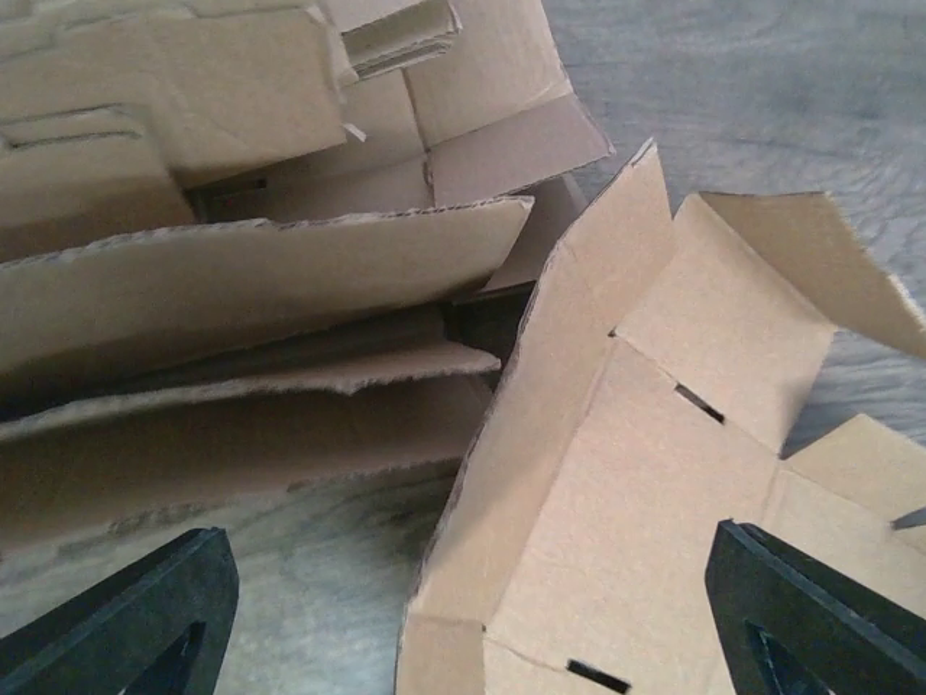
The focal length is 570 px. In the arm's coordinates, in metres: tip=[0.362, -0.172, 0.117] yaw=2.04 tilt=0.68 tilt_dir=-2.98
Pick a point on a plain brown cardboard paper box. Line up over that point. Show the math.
Plain brown cardboard paper box: pixel (599, 481)
Spot straight below the gripper: (430, 534)
Offset right in the picture: about 0.075 m
Offset up in the picture: about 0.011 m
Picture right, in the arm's axes = (cos(yaw), sin(yaw)) = (cos(2.04), sin(2.04)) = (-0.452, 0.892)
Picture up, in the arm's axes = (-sin(yaw), cos(yaw)) = (-0.892, -0.452)
Move = offset right * picture right + offset up * picture up = 0.075 * (-0.452, 0.892) + 0.011 * (-0.892, -0.452) = (-0.044, 0.062) m
Goal = tip + move = (0.362, -0.172) + (-0.044, 0.062) = (0.318, -0.110) m
Length of the move = sqrt((-0.044)^2 + 0.062^2) = 0.076 m
Lined up before the move (within 0.02 m)? 0.076 >= 0.02, so no
